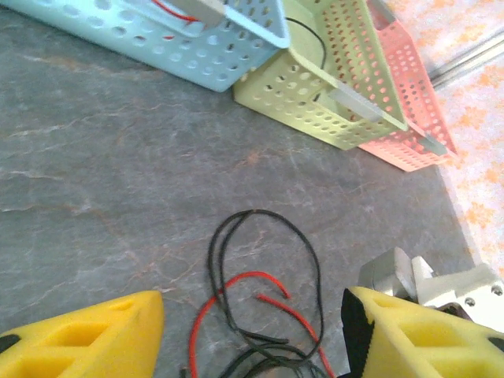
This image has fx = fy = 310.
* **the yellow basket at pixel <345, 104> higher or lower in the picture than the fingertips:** higher
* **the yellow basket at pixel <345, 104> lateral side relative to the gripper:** right
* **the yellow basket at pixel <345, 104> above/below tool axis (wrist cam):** 16 mm up
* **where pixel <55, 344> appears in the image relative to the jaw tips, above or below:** below
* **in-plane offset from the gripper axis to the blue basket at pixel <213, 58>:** 32 mm left / 59 mm up
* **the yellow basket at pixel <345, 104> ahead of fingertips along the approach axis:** 236 mm
